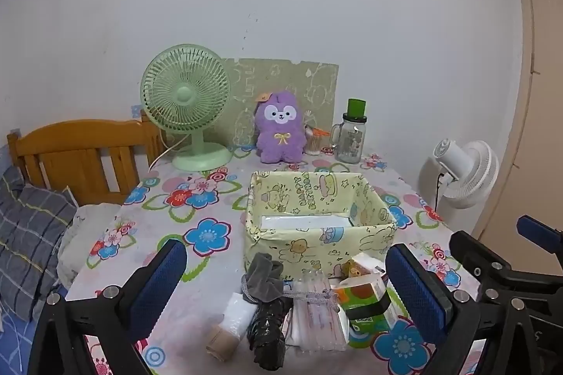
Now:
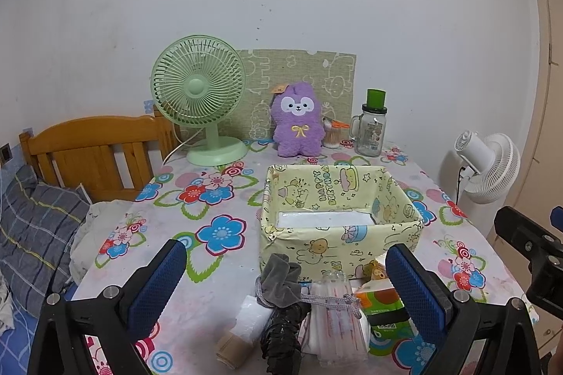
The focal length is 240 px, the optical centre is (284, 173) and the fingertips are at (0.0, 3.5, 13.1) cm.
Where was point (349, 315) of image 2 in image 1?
[328, 309]
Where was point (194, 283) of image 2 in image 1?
[183, 282]
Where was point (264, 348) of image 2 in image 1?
[251, 340]
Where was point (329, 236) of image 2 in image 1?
[308, 237]
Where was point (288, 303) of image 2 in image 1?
[272, 298]
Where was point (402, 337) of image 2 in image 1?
[379, 330]
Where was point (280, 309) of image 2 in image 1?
[265, 304]
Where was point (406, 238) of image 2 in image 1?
[381, 239]
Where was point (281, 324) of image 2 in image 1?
[266, 317]
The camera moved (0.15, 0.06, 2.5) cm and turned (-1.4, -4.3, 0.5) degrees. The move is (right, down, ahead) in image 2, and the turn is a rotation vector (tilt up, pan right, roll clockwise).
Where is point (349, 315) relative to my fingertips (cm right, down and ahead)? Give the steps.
In image 1: (328, 309)
Lens distortion: too large to triangulate
Depth ≈ 20.0 cm
Right of the camera ≈ 6.3 cm
Down from the camera ≈ 14.0 cm
From the fingertips = (right, down, depth) - fingertips = (6.3, 14.0, 20.0) - (0.0, 3.5, 13.1) = (6.3, 10.5, 6.9) cm
Between the fingers? no
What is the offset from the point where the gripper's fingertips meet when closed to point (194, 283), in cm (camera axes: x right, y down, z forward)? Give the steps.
In image 1: (183, 282)
Lens distortion: too large to triangulate
Depth ≈ 28.5 cm
Right of the camera ≈ -12.3 cm
Down from the camera ≈ 15.0 cm
From the fingertips = (right, down, depth) - fingertips = (-12.3, 15.0, 28.5) - (0.0, 3.5, 13.1) = (-12.3, 11.5, 15.4) cm
Between the fingers? no
